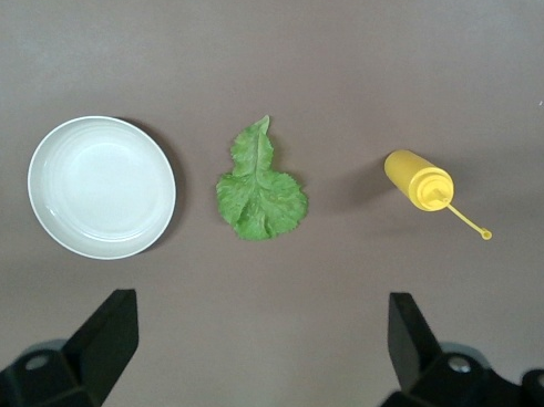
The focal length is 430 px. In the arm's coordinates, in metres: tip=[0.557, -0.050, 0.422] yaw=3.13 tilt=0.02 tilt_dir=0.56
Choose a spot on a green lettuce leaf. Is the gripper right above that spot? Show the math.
Green lettuce leaf: pixel (262, 199)
Spot straight below the gripper: (289, 150)
Error right in the image: about -0.038 m
Error up in the image: about -0.064 m
Image right, in the arm's axes = (cos(yaw), sin(yaw)) = (cos(3.13), sin(3.13)) = (-1.000, 0.012)
Image up, in the arm's axes = (-sin(yaw), cos(yaw)) = (-0.012, -1.000)
Move = error right * image right + error up * image up = -0.038 * (-1.000, 0.012) + (-0.064) * (-0.012, -1.000) = (0.039, 0.064) m
New position = tip + move = (0.557, -0.050) + (0.039, 0.064) = (0.596, 0.014) m
Distance to move = sqrt(0.039^2 + 0.064^2) = 0.075 m
Lined up (within 0.02 m)? 0.075 >= 0.02, so no
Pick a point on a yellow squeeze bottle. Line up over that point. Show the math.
Yellow squeeze bottle: pixel (427, 184)
Spot straight below the gripper: (289, 150)
Error right in the image: about 0.143 m
Error up in the image: about -0.015 m
Image right, in the arm's axes = (cos(yaw), sin(yaw)) = (cos(3.13), sin(3.13)) = (-1.000, 0.012)
Image up, in the arm's axes = (-sin(yaw), cos(yaw)) = (-0.012, -1.000)
Move = error right * image right + error up * image up = 0.143 * (-1.000, 0.012) + (-0.015) * (-0.012, -1.000) = (-0.143, 0.017) m
New position = tip + move = (0.557, -0.050) + (-0.143, 0.017) = (0.414, -0.033) m
Distance to move = sqrt((-0.143)^2 + 0.017^2) = 0.144 m
Lined up before moving (within 0.02 m)? 0.144 >= 0.02, so no
